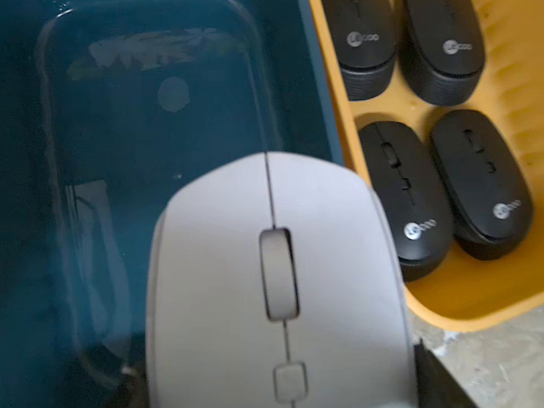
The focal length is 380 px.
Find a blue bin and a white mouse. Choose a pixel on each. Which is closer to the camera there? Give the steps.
Blue bin: at (130, 61), depth: about 23.3 cm
White mouse: at (284, 385), depth: about 7.6 cm
Comparison: 7.6 < 23.3
Answer: white mouse
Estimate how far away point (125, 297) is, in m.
0.22
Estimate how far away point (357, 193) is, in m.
0.09
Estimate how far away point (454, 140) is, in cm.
25.5
